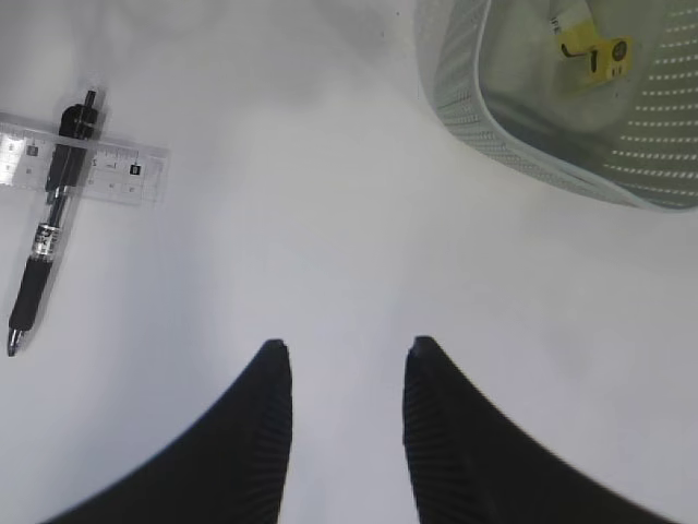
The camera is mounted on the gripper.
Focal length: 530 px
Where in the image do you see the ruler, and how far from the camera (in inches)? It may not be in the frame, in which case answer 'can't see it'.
(110,169), 11.3 in

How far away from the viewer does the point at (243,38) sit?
11.9 in

